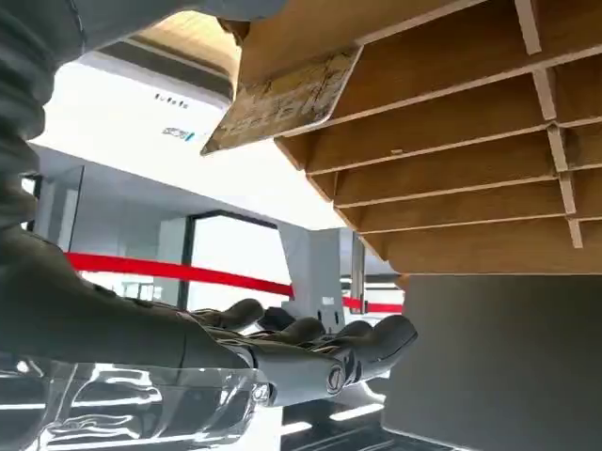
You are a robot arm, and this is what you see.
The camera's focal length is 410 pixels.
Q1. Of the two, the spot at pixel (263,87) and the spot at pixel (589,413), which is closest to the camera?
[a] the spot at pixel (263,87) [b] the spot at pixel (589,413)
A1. a

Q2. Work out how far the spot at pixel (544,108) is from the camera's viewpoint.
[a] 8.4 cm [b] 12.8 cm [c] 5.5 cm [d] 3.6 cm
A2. b

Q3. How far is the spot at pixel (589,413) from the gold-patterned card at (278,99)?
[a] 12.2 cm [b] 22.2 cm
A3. b

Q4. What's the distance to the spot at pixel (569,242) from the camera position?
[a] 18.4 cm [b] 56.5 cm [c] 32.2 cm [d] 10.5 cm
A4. a

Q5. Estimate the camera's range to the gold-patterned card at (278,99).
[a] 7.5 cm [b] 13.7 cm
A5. b

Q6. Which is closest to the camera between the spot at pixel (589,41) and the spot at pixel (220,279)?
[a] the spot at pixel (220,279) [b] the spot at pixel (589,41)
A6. b

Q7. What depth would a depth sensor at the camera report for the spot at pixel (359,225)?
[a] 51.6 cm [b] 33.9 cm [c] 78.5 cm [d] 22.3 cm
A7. d

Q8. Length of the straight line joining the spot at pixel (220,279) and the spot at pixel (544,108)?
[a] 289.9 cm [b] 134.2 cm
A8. b

